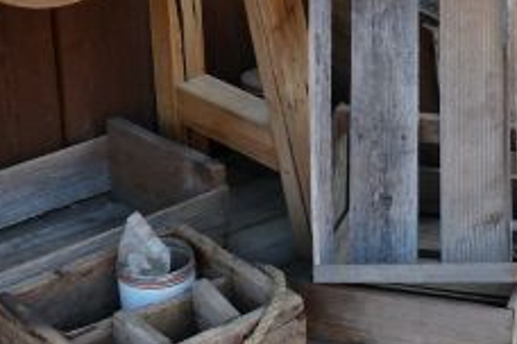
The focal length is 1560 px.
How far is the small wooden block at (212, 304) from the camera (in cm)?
289.6
